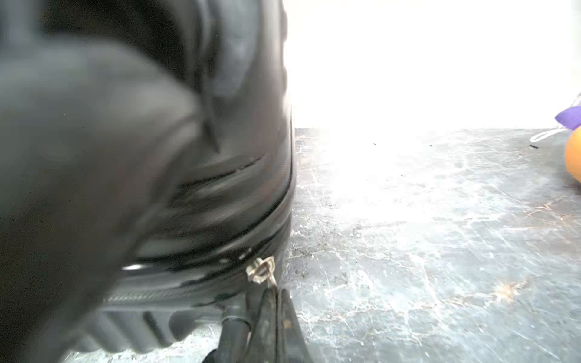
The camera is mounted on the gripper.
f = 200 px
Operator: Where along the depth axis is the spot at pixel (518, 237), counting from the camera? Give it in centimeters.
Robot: 22.5
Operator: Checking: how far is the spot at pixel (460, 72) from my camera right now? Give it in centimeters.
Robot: 38.8
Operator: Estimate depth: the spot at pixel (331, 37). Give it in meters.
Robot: 0.406
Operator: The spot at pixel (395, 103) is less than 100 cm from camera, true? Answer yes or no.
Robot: yes
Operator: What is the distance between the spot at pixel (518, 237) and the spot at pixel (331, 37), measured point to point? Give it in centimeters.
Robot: 40.7
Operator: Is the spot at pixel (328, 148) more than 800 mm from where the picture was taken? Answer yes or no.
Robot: no
